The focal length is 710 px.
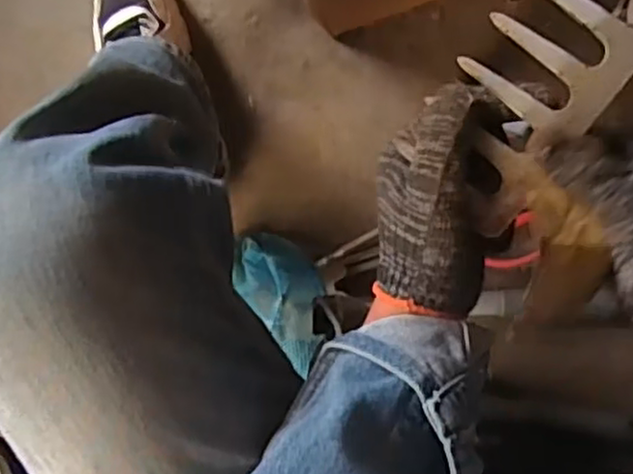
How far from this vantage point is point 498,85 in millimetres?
358

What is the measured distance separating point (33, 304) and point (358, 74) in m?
0.531

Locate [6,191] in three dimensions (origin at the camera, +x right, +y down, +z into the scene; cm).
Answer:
(-14.1, -2.1, 32.3)

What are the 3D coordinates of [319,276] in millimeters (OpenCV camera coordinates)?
(3, 39, 707)

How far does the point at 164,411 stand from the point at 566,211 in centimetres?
22.2

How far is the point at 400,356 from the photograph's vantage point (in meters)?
0.356

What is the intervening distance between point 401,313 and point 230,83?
480 mm

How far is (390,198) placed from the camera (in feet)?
1.193

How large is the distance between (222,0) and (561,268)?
1.827ft

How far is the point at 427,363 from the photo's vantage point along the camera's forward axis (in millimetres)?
358

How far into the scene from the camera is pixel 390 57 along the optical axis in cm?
76.5

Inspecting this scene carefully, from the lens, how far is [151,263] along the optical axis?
34.2 centimetres

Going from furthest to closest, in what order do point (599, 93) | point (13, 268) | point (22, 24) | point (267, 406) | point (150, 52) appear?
point (22, 24)
point (150, 52)
point (267, 406)
point (599, 93)
point (13, 268)

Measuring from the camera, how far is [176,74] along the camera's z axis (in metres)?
0.637

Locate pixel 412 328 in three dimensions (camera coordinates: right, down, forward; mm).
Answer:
(50, 47, 367)

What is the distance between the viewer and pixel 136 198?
1.148ft

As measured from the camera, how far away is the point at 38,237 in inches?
12.26

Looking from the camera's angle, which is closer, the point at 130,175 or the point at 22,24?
the point at 130,175

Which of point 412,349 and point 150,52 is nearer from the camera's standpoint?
point 412,349

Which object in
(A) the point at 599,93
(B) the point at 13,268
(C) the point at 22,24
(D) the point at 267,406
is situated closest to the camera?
(B) the point at 13,268

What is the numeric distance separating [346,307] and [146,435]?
15.1cm

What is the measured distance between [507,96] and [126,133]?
0.687ft

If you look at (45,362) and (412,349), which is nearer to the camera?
(45,362)
